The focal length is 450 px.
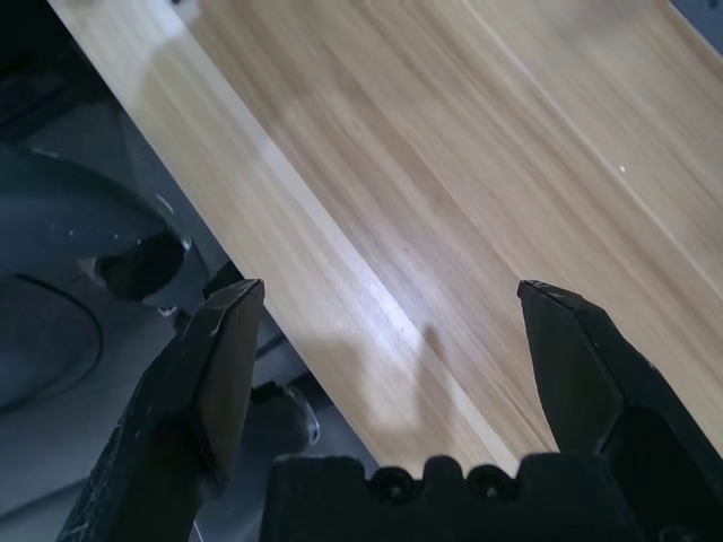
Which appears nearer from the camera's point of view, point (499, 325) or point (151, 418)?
point (151, 418)

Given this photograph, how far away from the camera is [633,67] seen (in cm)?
25.2

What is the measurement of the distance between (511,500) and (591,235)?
20.9 cm

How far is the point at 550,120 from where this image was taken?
0.245m

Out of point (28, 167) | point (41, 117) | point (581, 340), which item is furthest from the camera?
point (41, 117)

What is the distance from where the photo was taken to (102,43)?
0.792ft

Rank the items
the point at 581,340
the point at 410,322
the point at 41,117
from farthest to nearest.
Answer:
the point at 41,117
the point at 410,322
the point at 581,340

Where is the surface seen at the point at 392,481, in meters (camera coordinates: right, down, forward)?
(0.005, 0.030, 0.062)

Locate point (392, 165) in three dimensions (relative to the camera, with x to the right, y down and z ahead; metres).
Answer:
(0.019, -0.054, 0.236)

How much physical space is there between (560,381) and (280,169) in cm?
17.4

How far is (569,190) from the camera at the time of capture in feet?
0.778

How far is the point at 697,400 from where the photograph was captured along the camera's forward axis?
8.63 inches

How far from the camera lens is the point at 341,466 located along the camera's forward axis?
6.2cm

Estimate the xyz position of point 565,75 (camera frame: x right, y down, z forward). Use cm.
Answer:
(11.7, -10.8, 25.0)

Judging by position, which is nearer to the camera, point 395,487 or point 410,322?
point 395,487

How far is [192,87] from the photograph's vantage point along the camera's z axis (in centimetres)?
23.9

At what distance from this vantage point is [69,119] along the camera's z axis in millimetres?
860

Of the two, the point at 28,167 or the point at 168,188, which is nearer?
the point at 28,167

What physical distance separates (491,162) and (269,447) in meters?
0.266

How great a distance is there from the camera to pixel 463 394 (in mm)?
215

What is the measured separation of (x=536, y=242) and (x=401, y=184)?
2.98 inches

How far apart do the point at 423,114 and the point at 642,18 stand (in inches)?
5.66

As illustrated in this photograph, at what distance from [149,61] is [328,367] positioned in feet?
0.620
